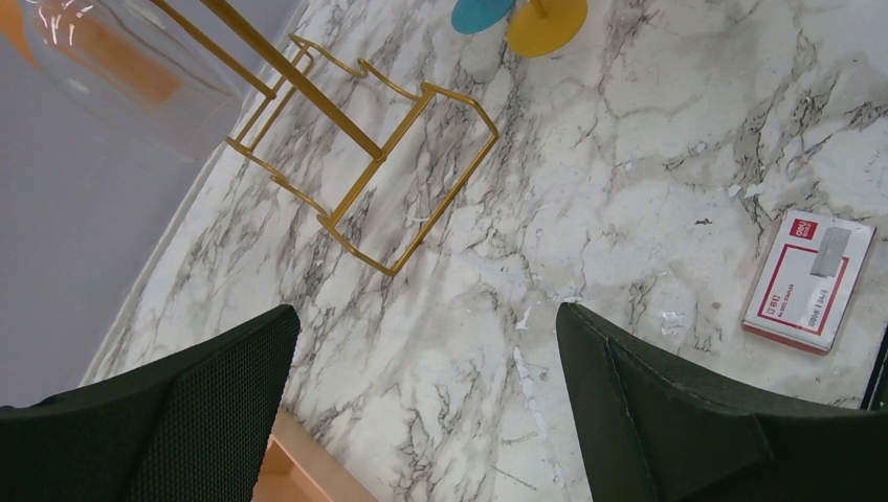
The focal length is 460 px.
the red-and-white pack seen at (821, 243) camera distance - 230 mm
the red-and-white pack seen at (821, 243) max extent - 70 mm
